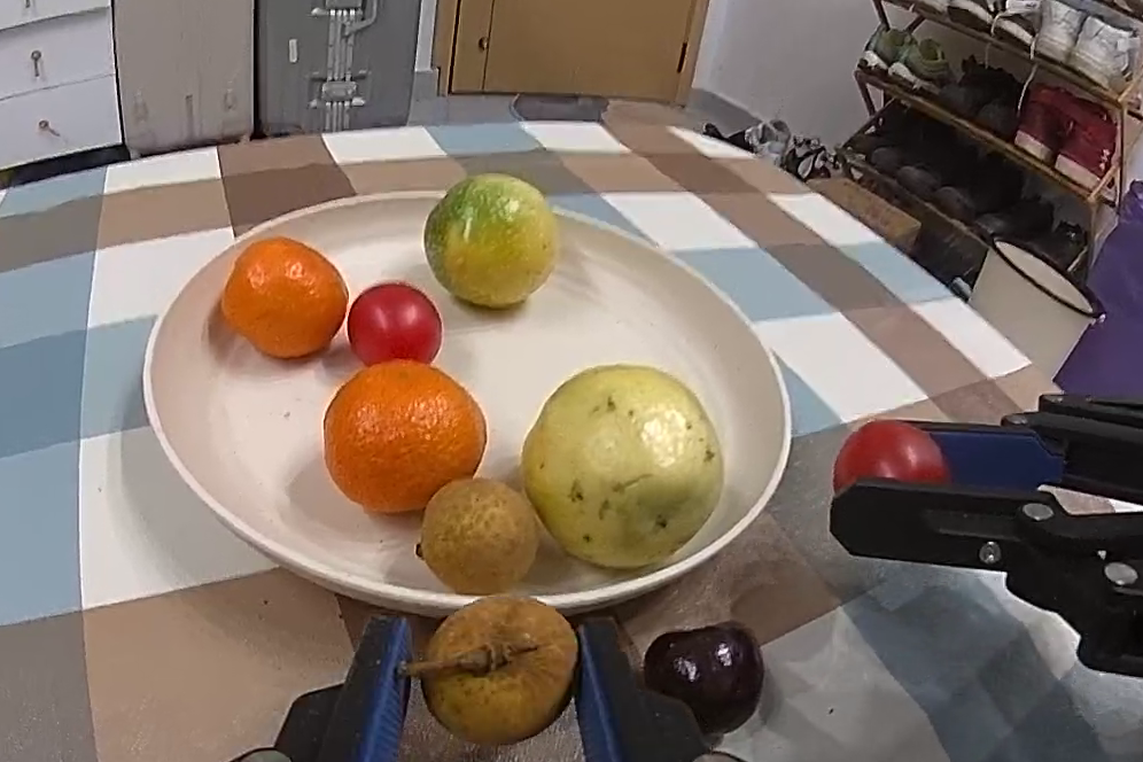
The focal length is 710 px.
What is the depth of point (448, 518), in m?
0.184
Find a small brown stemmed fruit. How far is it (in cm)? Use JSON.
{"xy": [502, 669], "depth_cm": 10.4}
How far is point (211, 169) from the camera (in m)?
0.401
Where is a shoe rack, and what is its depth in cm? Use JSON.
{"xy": [1002, 44], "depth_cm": 112.2}
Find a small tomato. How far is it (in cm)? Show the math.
Pixel: (395, 323)
Edge pixels: (346, 324), (441, 322)
Span in the image = sqrt((441 - 346)^2 + (324 - 322)^2) = 95 px
Actual span ≈ 3.5 cm
Distance = focal length * actual span / span in the image = 710 * 3.5 / 95 = 26.2 cm
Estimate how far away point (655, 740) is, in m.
0.081
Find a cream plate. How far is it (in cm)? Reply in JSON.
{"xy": [216, 435], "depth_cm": 23.0}
